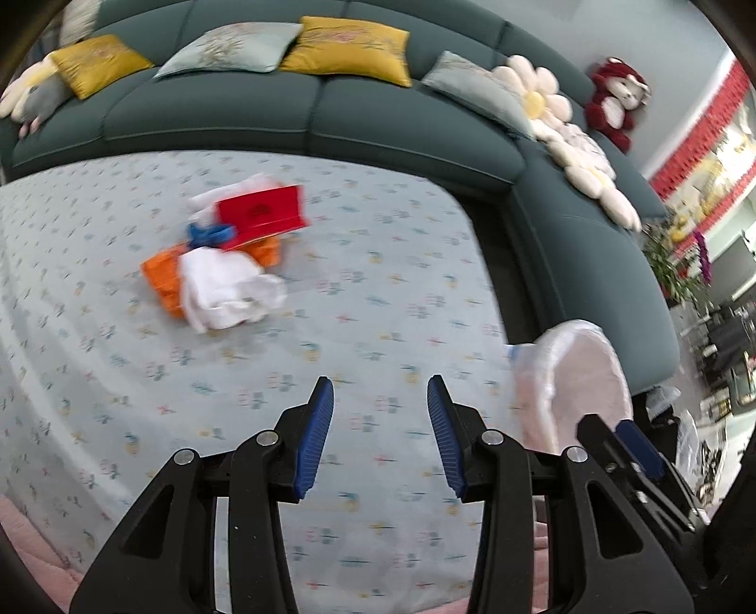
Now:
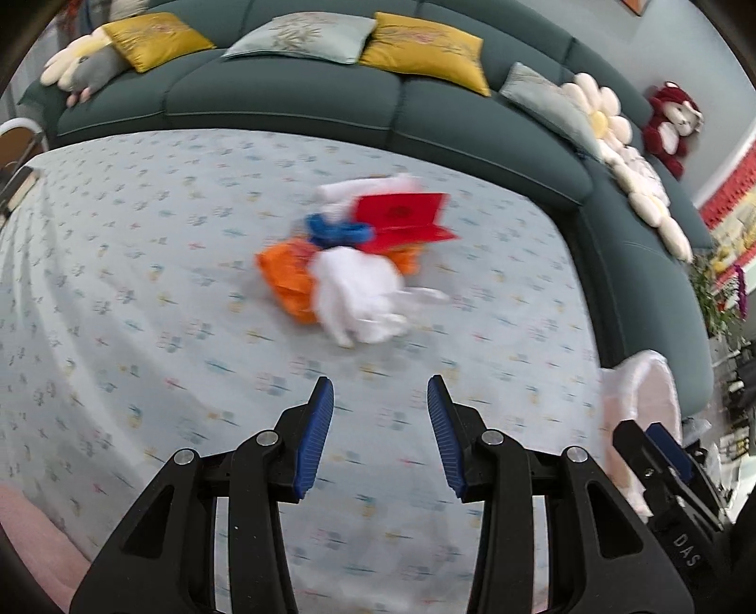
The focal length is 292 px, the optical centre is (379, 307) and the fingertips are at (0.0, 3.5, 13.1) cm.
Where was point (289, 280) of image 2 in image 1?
[168, 282]
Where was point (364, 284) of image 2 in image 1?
[219, 278]
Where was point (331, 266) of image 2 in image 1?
[188, 265]
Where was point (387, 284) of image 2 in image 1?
[240, 276]
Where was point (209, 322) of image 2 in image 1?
[113, 324]
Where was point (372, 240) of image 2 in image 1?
[233, 238]
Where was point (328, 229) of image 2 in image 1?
[199, 234]
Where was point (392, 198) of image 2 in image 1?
[249, 197]
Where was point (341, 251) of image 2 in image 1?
[197, 252]
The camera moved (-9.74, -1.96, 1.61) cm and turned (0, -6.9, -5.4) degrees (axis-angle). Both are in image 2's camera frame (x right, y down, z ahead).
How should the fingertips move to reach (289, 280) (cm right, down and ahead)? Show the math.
Match in image 1: (168, 282)
Lens distortion: too large to triangulate
Depth ≈ 22.5 cm
Right of the camera ≈ -7.2 cm
Down from the camera ≈ -2.1 cm
From the fingertips = (right, down, depth) - fingertips = (-7.2, -2.1, 22.5) - (0.0, 3.5, 13.1) = (-7.2, -5.6, 9.4) cm
If I closed now, would that point be between the fingertips? no
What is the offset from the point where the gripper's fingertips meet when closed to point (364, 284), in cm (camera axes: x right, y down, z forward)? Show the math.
Match in image 1: (219, 278)
Lens distortion: too large to triangulate
Depth ≈ 21.4 cm
Right of the camera = (x - centre x) * depth / focal length = (364 - 379) * 21.4 / 292 = -1.1 cm
Down from the camera = (y - centre y) * depth / focal length = (284 - 307) * 21.4 / 292 = -1.7 cm
From the fingertips = (right, down, depth) - fingertips = (-1.1, -1.7, 21.4) - (0.0, 3.5, 13.1) = (-1.1, -5.2, 8.3) cm
If I closed now, would that point be between the fingertips? no
